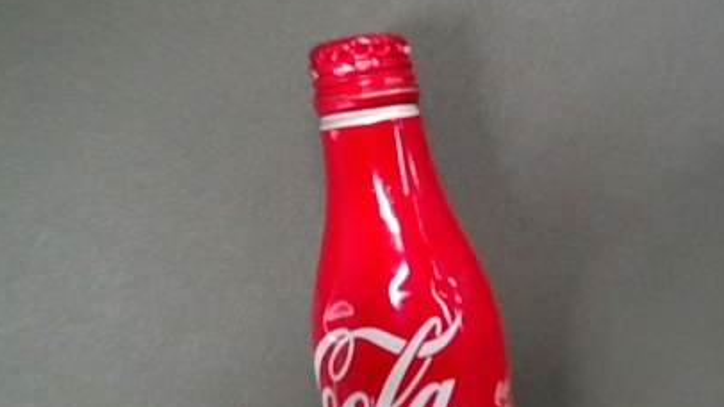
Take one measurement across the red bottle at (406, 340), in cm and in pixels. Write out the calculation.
Physical size ≈ 4.6 cm
Edges: (313, 355), (502, 325)
Size in pixels = √((502 − 313)² + (355 − 325)²) = 191 px
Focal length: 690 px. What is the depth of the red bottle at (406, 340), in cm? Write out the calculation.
Depth = focal length × physical size / size in pixels = 690 × 4.6 / 191 = 16.6 cm
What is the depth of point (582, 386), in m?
0.212
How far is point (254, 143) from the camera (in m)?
0.210
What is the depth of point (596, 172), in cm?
20.8
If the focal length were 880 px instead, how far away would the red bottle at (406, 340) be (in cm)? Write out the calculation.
Depth = focal length × physical size / size in pixels = 880 × 4.6 / 191 = 21.2 cm
